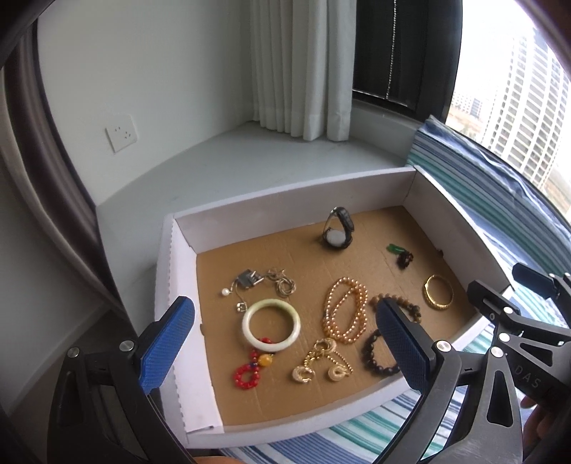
**Quick one: depth of the black watch seen at (338, 233) (millimetres)? Number only.**
379

**camera to the green pendant seen at (394, 248) distance pls
Measure in millimetres. Number only.**
360

**The white cardboard box seen at (285, 221) — depth (millimetres)? Number only.**
385

**What distance is there between the green pendant seen at (394, 248) and the point at (233, 140) (millimetres)? Number only.**
598

**Find how much deeper the point at (233, 156) is than the point at (436, 209) in this image. Measure in millimetres. Number only.**
269

**From the viewpoint of this shot, is the point at (338, 187) under 250 millimetres away? (yes/no)**
No.

**Could you figure out which of the point at (277, 255) and the point at (298, 136) is farther away?**
point at (298, 136)

